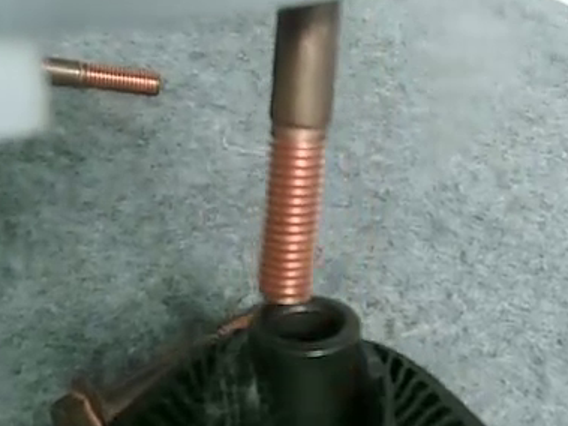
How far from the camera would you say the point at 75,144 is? 24.9 centimetres
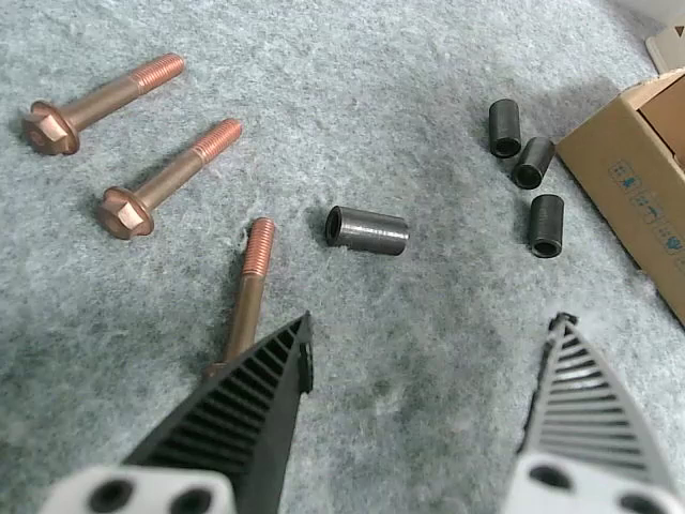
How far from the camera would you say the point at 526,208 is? 28.5 centimetres
